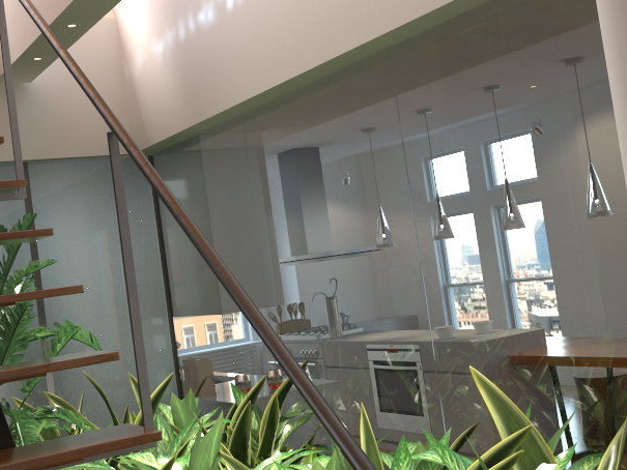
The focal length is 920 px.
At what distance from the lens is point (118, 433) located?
198cm

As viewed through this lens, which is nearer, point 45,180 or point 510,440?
point 510,440

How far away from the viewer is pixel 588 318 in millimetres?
2833

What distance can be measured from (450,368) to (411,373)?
230 mm

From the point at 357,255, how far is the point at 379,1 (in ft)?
3.48

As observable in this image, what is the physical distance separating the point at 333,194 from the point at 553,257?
1211 mm

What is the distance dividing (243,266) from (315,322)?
0.68m

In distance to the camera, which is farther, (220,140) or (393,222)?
(220,140)

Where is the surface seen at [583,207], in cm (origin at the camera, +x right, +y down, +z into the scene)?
(81, -8, 280)

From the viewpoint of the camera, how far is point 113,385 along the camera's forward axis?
524cm

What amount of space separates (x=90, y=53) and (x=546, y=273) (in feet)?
10.8

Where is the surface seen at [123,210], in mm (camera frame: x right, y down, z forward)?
(-426, -55, 2045)

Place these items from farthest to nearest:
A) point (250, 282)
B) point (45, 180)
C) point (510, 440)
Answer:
1. point (45, 180)
2. point (250, 282)
3. point (510, 440)

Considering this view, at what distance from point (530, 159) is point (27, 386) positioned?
2182mm

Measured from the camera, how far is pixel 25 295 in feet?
7.25

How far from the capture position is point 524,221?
9.86 feet

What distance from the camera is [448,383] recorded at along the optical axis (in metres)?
3.40

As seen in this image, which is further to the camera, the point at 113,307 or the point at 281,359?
the point at 113,307

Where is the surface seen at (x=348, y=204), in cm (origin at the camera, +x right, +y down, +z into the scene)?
(14, -13, 382)

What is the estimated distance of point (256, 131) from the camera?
4.39 meters

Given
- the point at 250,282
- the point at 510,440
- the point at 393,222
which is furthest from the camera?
the point at 250,282

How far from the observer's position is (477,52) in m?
3.10

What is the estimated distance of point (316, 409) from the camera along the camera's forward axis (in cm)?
141
